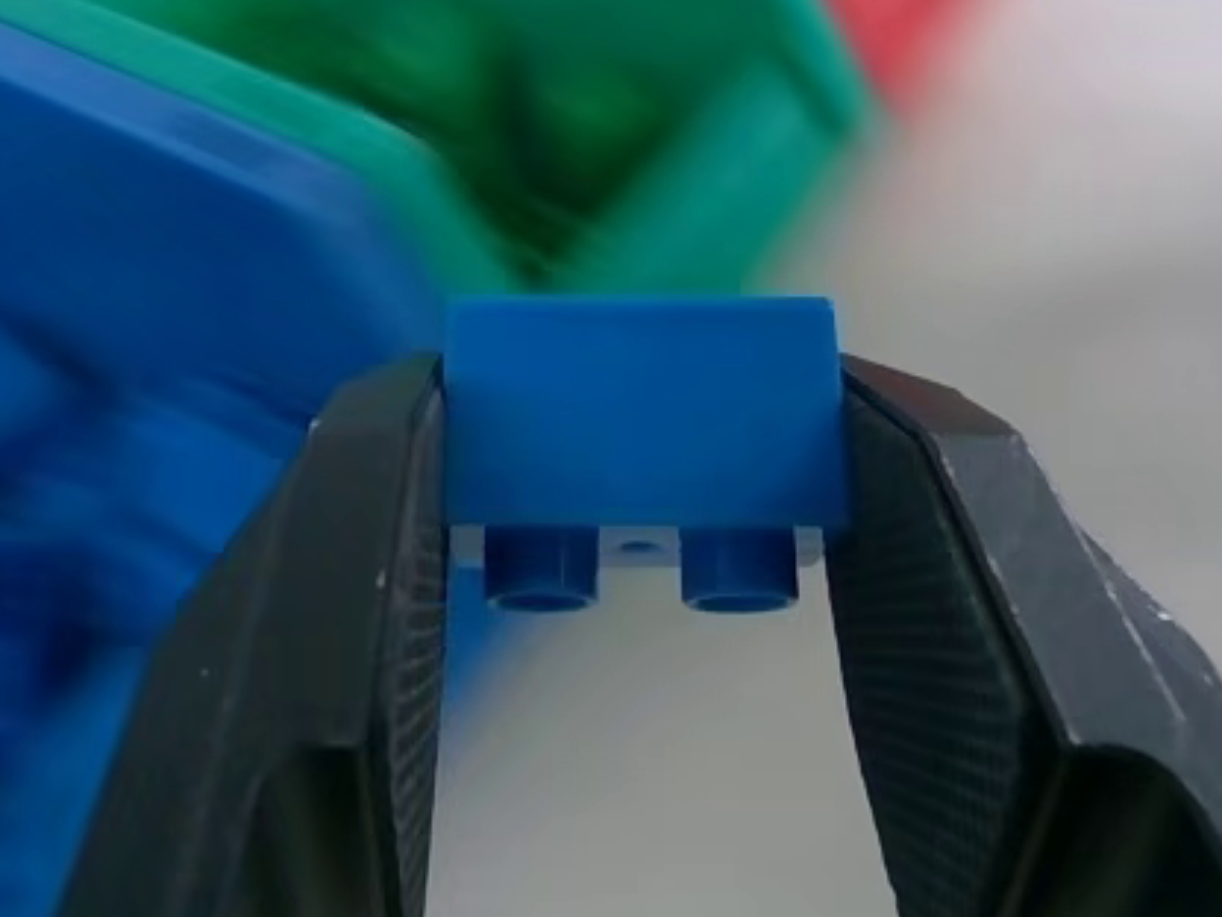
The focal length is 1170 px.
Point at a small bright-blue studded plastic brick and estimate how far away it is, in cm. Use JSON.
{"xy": [621, 427], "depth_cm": 9.5}
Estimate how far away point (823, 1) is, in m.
0.240
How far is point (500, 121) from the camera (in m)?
0.261
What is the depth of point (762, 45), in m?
0.239
